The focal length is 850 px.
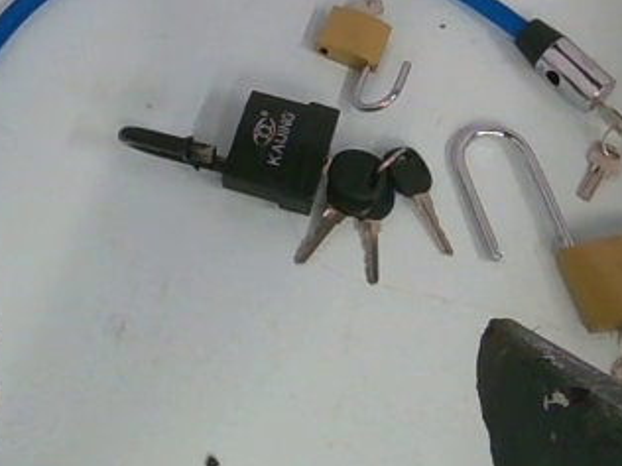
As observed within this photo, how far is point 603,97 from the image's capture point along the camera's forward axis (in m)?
0.493

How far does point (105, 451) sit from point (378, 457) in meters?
0.122

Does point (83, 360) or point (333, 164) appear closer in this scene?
point (83, 360)

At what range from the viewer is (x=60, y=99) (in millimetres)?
438

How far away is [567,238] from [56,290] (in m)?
0.264

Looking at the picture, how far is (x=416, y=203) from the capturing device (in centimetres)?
45.0

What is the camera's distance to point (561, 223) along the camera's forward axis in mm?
460

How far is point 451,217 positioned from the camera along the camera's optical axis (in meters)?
0.453

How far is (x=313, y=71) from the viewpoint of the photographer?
1.568 ft

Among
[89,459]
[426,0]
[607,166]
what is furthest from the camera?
[426,0]

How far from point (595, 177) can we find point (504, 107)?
0.064 meters

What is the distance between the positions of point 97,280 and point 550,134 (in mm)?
266

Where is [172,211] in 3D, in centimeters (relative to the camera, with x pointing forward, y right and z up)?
(42.1, -7.0, 1.1)

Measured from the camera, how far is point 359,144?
1.513ft

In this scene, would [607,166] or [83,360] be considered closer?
[83,360]

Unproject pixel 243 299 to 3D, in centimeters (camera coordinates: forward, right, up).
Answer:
(40.7, -3.4, -3.2)

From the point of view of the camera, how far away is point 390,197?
44.3 cm

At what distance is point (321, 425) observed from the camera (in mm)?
387

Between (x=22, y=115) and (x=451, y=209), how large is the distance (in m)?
0.230

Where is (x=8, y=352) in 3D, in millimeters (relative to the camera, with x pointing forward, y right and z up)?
(372, -137, -54)

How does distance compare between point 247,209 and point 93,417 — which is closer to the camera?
point 93,417

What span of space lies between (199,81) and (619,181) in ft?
0.785

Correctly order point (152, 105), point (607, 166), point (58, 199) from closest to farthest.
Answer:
point (58, 199) → point (152, 105) → point (607, 166)
